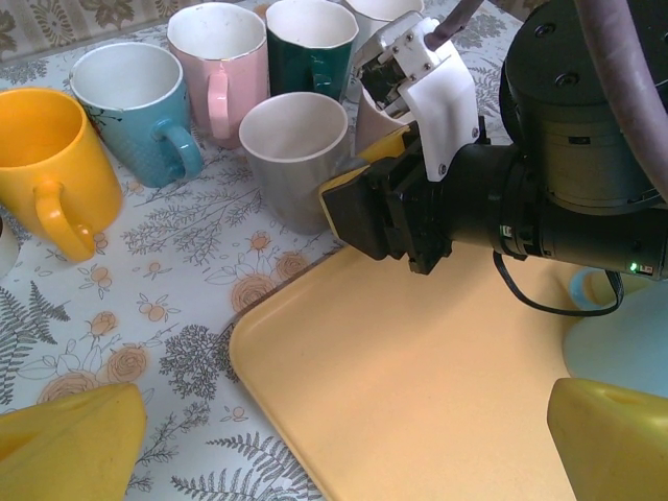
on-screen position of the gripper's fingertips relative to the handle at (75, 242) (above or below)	below
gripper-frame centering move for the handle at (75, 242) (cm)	left 18 and down 4
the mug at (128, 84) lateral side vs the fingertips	left
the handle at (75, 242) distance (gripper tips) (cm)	26
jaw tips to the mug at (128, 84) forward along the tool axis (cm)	30
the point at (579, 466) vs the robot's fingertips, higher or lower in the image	lower
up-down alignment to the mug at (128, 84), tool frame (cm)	up 5
